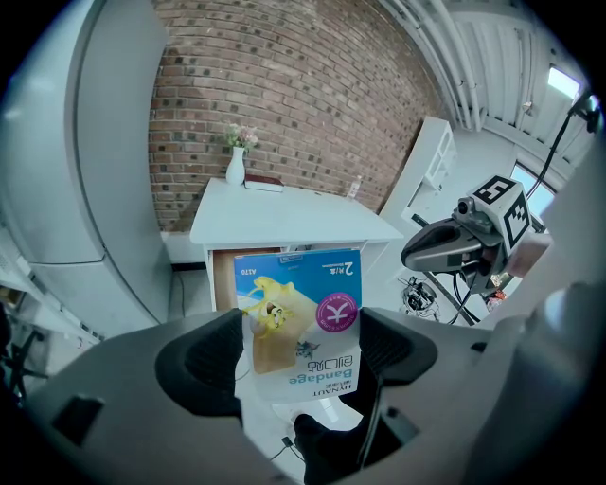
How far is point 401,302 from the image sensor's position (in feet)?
4.978

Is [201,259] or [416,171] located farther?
[416,171]

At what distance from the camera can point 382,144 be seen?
1157mm

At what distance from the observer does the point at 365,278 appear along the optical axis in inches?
66.53

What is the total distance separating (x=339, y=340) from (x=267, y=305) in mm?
54

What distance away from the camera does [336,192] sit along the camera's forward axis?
52.05 inches

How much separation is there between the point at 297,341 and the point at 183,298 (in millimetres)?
1252

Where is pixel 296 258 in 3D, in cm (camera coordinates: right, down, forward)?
(-0.3, 1.0, 8.5)

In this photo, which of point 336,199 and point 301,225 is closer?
point 301,225

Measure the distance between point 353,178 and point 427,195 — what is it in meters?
1.542

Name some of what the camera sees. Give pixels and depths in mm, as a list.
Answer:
- flat blue-and-white bandage packet (301, 318): 82 mm

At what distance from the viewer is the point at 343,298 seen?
0.280 ft

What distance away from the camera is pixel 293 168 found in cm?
98.5

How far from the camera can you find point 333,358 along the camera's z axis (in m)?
0.083

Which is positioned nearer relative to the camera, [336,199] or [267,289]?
[267,289]

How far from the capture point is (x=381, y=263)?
5.661 ft

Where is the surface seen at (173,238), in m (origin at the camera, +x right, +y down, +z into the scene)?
(-0.942, -0.020, 0.839)

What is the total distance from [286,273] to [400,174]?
2144mm
